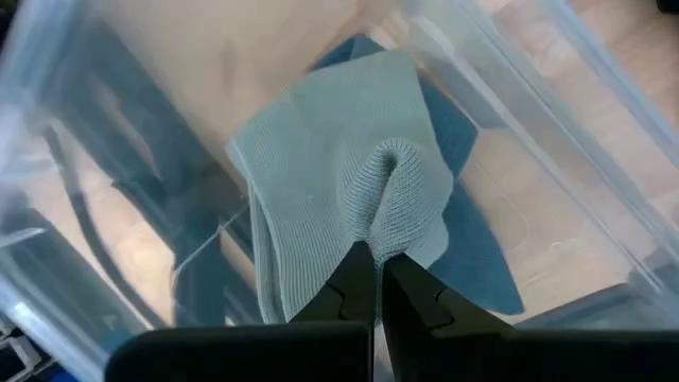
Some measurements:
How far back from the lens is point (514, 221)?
about 228 millimeters
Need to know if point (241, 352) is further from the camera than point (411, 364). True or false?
false
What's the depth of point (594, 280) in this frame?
about 224 millimeters
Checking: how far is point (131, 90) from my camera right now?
about 275 millimeters
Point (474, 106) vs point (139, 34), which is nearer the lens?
point (474, 106)
